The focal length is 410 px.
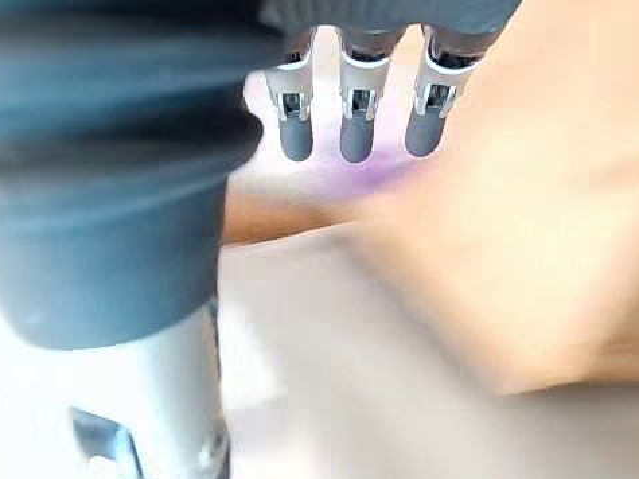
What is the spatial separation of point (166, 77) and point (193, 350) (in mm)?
48

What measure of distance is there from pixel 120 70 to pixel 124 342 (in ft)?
0.14

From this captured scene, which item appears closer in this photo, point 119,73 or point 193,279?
point 119,73

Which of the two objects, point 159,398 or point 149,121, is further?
point 159,398

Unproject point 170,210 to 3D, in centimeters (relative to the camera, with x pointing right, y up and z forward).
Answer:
(-2.2, 0.4, 5.9)

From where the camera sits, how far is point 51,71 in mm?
42

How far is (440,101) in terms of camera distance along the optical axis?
0.14 m

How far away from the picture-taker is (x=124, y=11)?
0.04m

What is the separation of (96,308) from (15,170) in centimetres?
2.4

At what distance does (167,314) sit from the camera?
0.07 metres

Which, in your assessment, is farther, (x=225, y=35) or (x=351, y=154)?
(x=351, y=154)

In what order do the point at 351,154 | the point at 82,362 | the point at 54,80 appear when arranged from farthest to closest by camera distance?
1. the point at 351,154
2. the point at 82,362
3. the point at 54,80

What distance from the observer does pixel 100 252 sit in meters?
0.06

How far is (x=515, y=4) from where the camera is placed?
0.252ft

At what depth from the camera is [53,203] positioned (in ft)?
0.16

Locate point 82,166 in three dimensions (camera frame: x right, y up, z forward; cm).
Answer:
(-2.8, 0.9, 4.8)

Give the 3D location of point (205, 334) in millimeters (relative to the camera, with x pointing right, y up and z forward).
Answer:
(-21, -18, 76)

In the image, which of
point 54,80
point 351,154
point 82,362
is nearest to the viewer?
point 54,80

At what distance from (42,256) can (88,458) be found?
50 millimetres

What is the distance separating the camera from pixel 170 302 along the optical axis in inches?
2.62

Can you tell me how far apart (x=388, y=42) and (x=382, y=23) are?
34mm

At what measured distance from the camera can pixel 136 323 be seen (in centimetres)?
6.5

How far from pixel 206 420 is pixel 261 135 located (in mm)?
58
